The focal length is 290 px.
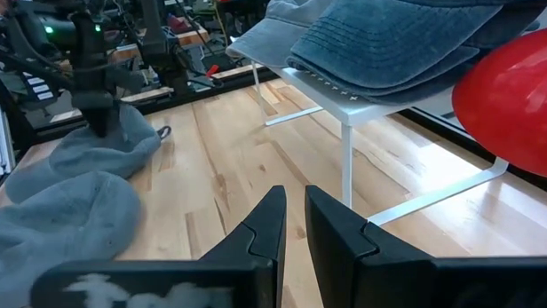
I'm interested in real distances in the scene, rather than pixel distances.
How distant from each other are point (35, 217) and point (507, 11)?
566 mm

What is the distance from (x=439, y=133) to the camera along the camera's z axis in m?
0.47

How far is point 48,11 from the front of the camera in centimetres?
40.9

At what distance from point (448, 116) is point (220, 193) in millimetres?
392

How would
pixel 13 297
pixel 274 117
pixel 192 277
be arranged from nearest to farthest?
pixel 192 277 < pixel 13 297 < pixel 274 117

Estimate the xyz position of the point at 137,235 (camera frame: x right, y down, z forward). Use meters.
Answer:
(-0.178, 0.107, 0.375)

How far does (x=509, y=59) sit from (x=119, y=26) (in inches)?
79.17

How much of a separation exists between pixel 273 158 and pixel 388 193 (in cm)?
18.5

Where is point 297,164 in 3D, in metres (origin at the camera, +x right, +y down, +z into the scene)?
(0.038, 0.017, 0.452)

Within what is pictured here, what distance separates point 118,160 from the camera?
475 mm

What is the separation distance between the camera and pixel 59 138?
2.232 ft

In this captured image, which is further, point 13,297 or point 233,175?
point 233,175

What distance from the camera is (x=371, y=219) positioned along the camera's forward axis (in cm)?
33.9

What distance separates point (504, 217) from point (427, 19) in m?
0.24

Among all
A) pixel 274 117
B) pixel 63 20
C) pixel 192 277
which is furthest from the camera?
pixel 274 117

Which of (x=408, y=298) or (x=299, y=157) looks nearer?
(x=408, y=298)

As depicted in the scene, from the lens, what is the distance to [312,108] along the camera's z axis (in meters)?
0.61

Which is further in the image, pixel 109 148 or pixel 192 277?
pixel 109 148

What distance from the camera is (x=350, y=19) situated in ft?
0.77

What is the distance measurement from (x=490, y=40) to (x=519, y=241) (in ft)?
0.66

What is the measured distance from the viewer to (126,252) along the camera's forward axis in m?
0.35

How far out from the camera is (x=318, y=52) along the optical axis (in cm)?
23.9

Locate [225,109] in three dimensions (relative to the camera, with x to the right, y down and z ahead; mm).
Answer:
(-111, -103, 670)
